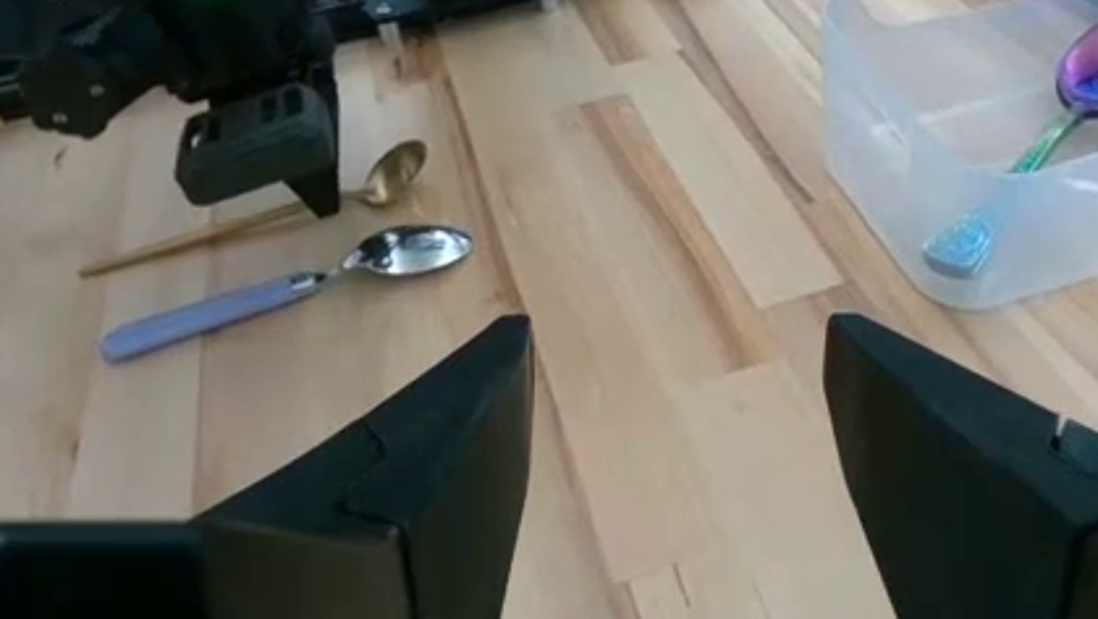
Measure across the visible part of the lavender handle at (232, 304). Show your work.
Actual span ≈ 9.3 cm
Edge pixels: (101, 350), (314, 277)
Apparent span = √((314 − 101)² + (350 − 277)²) = 225 px
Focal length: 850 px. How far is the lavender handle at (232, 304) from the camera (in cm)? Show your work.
Depth = focal length × actual span / apparent span = 850 × 9.3 / 225 = 35.1 cm
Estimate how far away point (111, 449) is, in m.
0.330
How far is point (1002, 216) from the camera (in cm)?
30.6
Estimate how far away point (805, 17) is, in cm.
53.3
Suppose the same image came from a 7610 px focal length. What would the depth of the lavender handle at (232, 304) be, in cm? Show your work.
Depth = focal length × actual span / apparent span = 7610 × 9.3 / 225 = 314.5 cm
